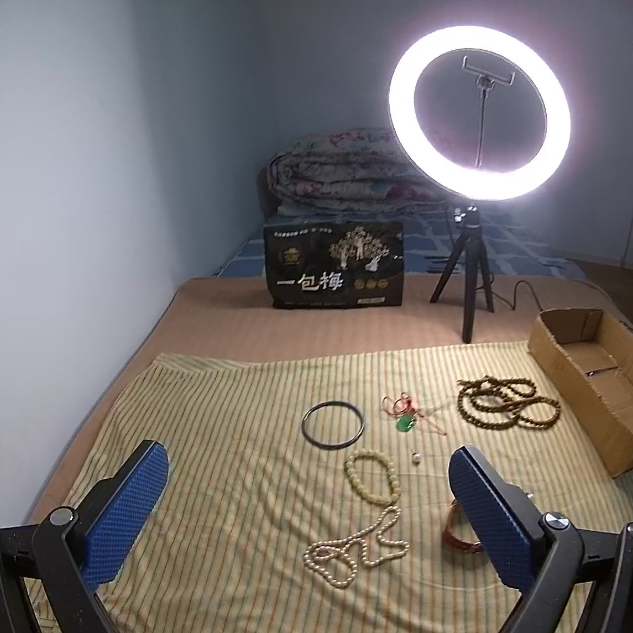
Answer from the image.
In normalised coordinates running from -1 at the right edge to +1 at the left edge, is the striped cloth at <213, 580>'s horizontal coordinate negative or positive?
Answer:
positive
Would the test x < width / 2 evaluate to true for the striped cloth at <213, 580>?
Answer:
yes
